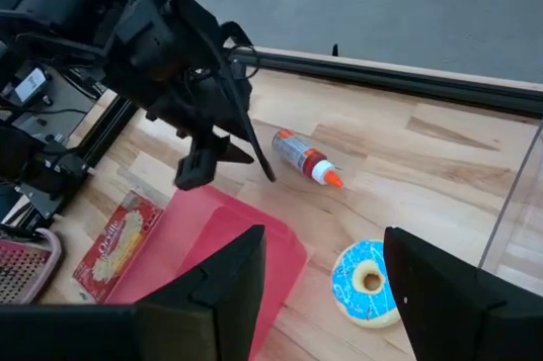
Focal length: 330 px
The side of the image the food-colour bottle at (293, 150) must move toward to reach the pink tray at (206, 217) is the left.
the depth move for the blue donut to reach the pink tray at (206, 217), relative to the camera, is farther
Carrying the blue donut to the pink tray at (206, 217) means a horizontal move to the left in the frame.
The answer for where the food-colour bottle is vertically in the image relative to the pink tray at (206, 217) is up.
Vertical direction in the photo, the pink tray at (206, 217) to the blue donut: down.
